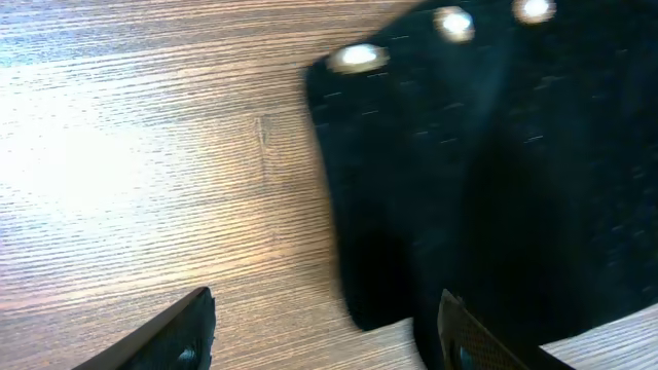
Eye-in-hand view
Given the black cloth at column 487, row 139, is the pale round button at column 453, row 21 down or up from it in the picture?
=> up
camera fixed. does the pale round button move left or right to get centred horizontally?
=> left
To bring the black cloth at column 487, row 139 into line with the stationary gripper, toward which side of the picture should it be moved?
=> left
